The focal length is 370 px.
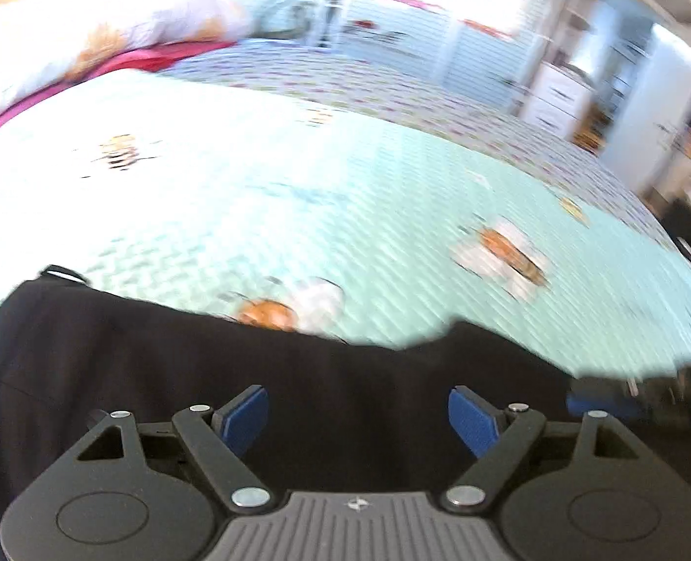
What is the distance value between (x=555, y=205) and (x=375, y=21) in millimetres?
1831

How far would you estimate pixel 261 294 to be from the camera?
30.7cm

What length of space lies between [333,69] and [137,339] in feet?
3.707

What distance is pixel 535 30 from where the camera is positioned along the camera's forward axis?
1.621m

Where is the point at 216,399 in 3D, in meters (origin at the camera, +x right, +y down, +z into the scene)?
(-0.077, 0.069, 0.198)

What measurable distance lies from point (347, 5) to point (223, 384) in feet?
7.555

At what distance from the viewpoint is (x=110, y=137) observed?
44.9 centimetres

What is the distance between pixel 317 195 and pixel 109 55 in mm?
697

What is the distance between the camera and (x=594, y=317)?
0.395 meters

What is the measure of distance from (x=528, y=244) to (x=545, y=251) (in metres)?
0.032

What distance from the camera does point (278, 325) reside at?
0.938ft

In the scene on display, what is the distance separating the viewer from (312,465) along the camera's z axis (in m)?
0.184

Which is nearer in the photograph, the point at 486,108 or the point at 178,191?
the point at 178,191

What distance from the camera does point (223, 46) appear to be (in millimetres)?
1093

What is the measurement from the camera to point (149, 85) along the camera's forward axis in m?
0.633

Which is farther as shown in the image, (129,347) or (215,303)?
(215,303)

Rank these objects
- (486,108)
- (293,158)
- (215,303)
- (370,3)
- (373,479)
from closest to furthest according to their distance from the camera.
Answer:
(373,479), (215,303), (293,158), (486,108), (370,3)

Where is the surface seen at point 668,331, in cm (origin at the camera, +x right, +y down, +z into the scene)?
(55.1, 7.8, 43.5)

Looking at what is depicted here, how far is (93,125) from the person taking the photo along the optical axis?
1.545ft

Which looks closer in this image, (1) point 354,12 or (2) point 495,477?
(2) point 495,477

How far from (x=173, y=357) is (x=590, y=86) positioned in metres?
2.645

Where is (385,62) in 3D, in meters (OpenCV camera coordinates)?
(0.237, -1.350, 1.954)

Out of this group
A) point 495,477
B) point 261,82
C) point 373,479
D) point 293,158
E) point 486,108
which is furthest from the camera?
point 486,108
